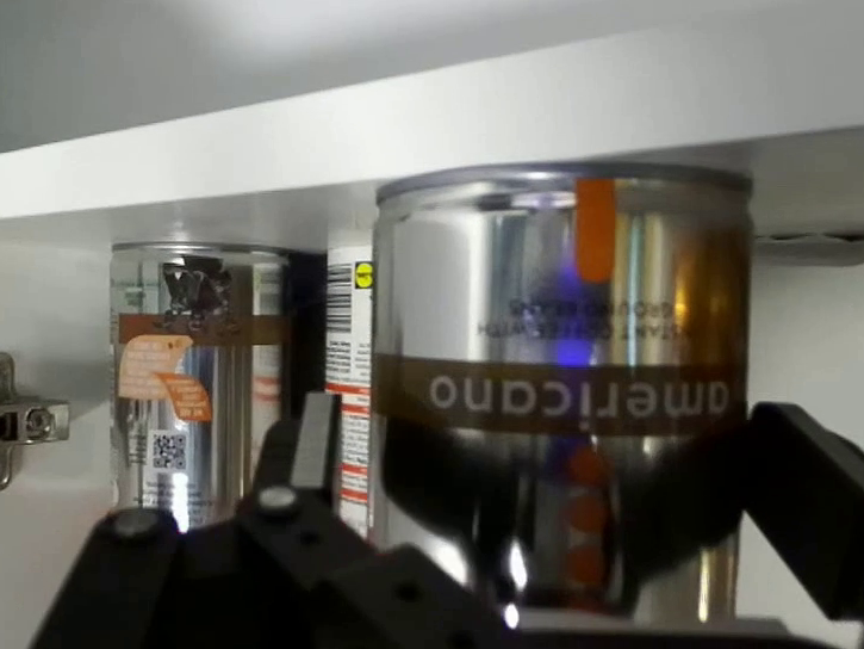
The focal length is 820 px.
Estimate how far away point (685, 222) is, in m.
0.14
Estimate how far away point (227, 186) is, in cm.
17.3
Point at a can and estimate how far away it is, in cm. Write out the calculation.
Location: (560, 285)
Edge pixels: (373, 390), (744, 396)
Span in the image = sqrt((744 - 373)^2 + (396 - 390)^2) = 371 px
Actual span ≈ 6.8 cm
Depth = focal length * actual span / span in the image = 820 * 6.8 / 371 = 15.0 cm
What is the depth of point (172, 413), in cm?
30.2
